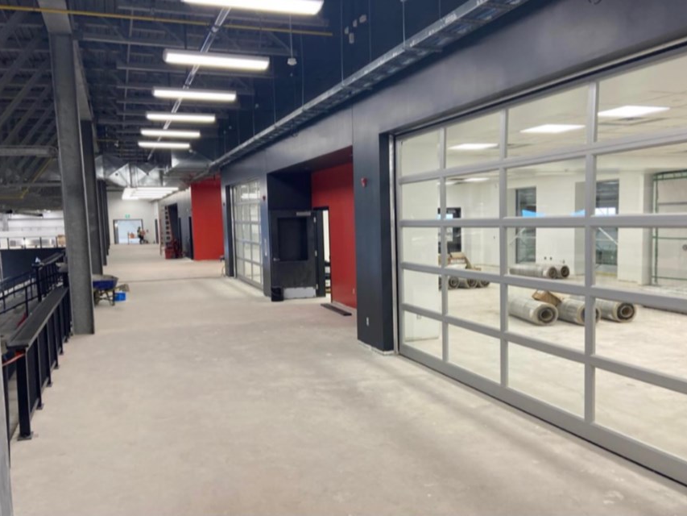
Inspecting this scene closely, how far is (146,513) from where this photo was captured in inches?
128

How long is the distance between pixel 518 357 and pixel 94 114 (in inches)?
527

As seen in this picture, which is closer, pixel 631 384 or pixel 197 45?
pixel 631 384

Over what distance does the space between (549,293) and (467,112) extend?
3.69 m

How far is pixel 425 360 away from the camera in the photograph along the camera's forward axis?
622 centimetres

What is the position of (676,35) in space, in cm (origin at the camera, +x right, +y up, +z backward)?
(197, 132, -305)

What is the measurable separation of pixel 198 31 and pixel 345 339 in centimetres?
558

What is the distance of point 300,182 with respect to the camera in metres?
11.9

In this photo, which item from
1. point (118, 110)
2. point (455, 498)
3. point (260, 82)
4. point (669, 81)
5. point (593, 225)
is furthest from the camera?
point (118, 110)

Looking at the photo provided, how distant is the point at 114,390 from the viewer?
566cm

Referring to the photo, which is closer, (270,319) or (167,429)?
(167,429)

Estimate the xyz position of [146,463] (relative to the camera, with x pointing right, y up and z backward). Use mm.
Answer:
(-1461, -1526, -3942)

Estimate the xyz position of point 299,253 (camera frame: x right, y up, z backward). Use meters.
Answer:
(-1.00, 0.10, -11.91)

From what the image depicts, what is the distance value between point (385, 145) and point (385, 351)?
261cm

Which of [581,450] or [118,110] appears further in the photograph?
[118,110]

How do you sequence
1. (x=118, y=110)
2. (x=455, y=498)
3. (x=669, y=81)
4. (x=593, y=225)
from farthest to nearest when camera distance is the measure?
(x=118, y=110) → (x=669, y=81) → (x=593, y=225) → (x=455, y=498)

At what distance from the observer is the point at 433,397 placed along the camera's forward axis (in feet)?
16.8

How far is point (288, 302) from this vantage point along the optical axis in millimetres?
11396

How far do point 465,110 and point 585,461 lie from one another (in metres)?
3.31

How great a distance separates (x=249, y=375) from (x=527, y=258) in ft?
12.2

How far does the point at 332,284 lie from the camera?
11284 mm

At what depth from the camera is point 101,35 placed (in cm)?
824

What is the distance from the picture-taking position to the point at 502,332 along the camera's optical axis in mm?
4860
